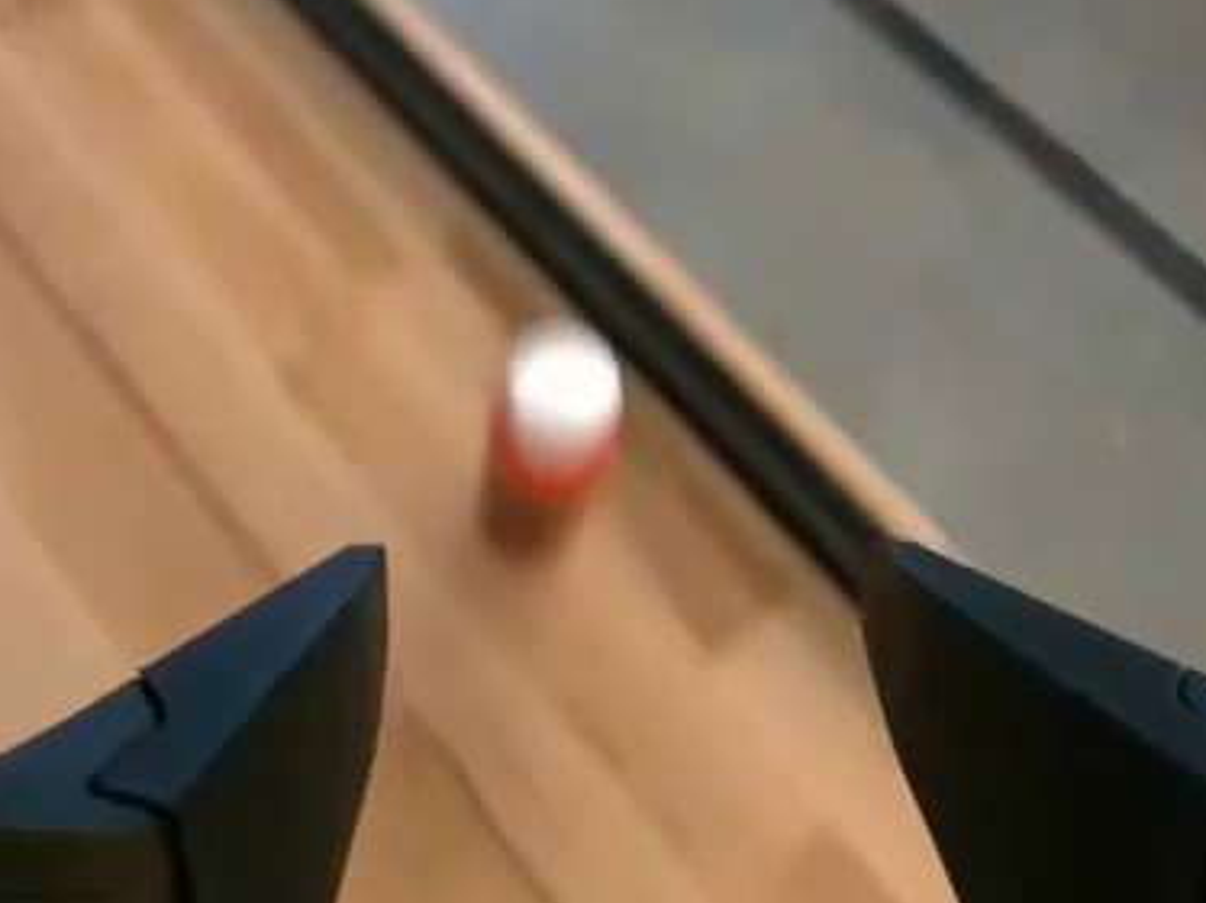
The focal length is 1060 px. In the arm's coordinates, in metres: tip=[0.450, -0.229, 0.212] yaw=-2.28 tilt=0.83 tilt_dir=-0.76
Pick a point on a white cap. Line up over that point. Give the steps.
White cap: at (553, 420)
Spot straight below the gripper: (547, 818)
Gap right in the image ≈ -0.004 m
Gap up in the image ≈ 0.077 m
Image right, in the arm's axes = (cos(yaw), sin(yaw)) = (cos(-2.28), sin(-2.28)) = (-0.651, -0.759)
Image up, in the arm's axes = (-sin(yaw), cos(yaw)) = (0.759, -0.651)
Move = gap right · image right + gap up · image up = -0.004 · (-0.651, -0.759) + 0.077 · (0.759, -0.651) = (0.061, -0.047) m
Goal = tip + move = (0.450, -0.229) + (0.061, -0.047) = (0.511, -0.276) m
Distance to move = √(0.061² + (-0.047)²) = 0.077 m
Lined up already (within 0.02 m)? 0.077 ≥ 0.02, so no
